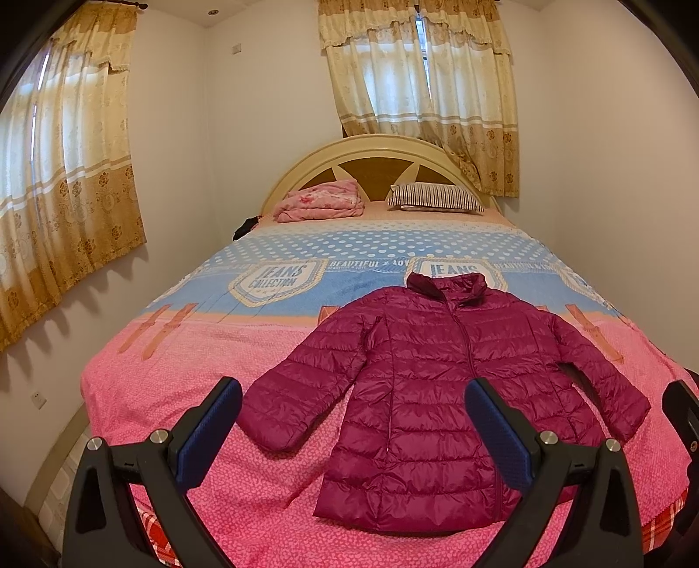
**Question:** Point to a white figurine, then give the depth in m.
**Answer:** Not visible

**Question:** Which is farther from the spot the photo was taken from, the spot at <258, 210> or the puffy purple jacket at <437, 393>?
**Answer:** The spot at <258, 210>

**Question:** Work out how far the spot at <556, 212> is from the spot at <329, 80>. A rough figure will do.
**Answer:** 2.1 m

